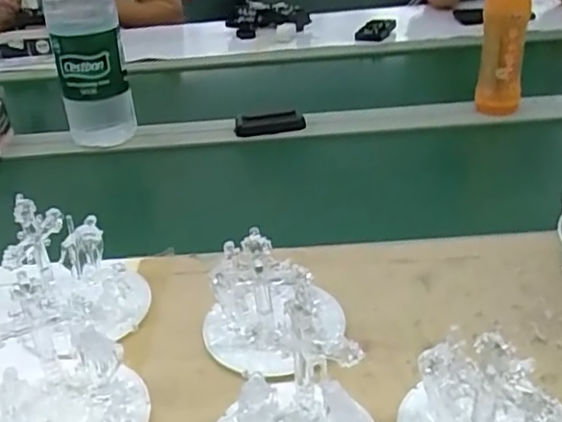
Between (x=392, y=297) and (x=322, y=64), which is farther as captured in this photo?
(x=322, y=64)

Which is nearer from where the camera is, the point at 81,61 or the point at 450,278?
the point at 450,278

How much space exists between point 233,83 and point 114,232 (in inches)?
16.66

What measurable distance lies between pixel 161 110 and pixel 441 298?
83.8 centimetres

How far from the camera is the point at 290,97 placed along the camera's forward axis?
1294 millimetres

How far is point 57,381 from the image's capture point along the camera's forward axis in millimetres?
533

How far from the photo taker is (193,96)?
127.7 centimetres

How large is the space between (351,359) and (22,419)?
0.902ft

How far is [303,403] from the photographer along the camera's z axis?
0.492 meters

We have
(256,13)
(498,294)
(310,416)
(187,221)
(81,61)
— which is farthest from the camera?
(256,13)

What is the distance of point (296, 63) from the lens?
4.054 ft

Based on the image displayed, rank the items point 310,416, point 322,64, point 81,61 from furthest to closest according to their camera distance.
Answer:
point 322,64, point 81,61, point 310,416

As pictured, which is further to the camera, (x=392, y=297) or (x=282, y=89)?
(x=282, y=89)

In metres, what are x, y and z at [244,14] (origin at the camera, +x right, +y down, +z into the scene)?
(-0.080, -0.434, 1.385)

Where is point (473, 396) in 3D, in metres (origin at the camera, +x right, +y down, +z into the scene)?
(0.130, 0.125, 0.427)

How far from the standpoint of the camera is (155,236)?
1020mm

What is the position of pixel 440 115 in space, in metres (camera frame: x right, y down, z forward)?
(0.247, -0.149, 0.979)

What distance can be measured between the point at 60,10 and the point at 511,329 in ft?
2.335

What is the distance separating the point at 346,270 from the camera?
0.666 meters

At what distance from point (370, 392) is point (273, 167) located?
0.520m

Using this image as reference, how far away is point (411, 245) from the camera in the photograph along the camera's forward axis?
2.248 feet

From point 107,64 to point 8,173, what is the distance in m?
0.239

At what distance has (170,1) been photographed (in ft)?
5.490
